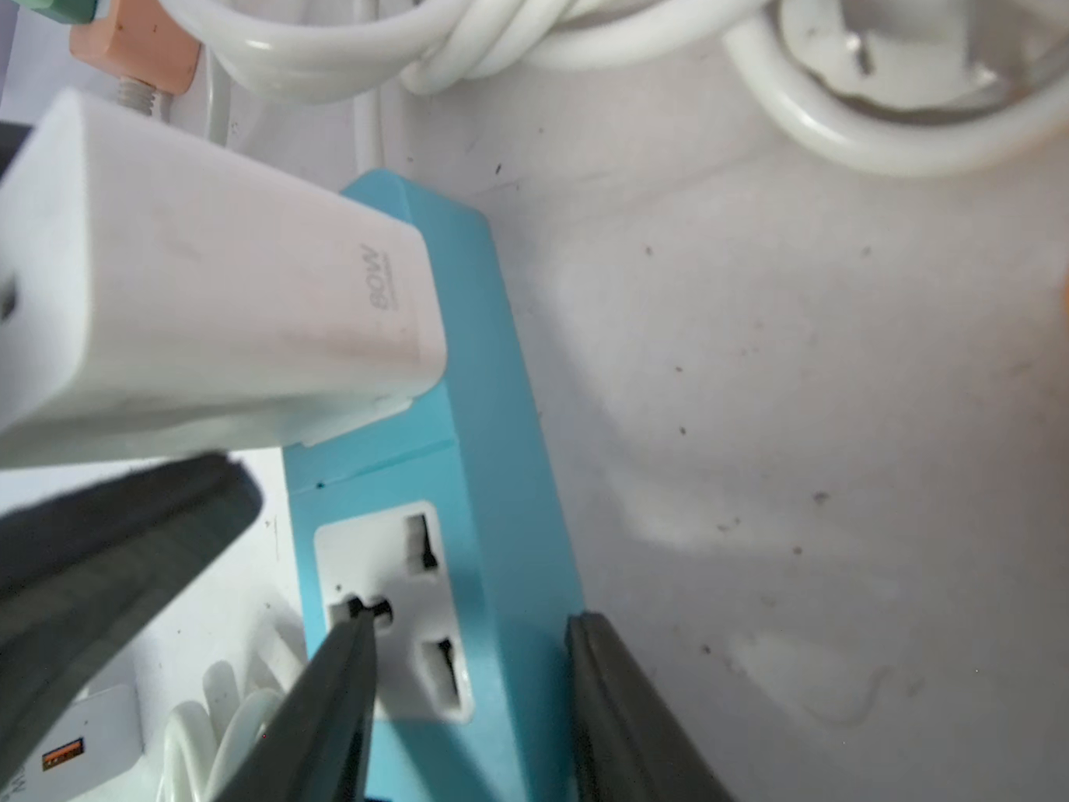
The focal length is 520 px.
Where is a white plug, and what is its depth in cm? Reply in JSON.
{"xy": [181, 305], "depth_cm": 5.6}
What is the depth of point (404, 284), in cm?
9.0
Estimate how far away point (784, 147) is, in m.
0.091
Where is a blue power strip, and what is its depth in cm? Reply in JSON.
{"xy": [455, 453], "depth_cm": 9.1}
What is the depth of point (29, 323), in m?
0.056
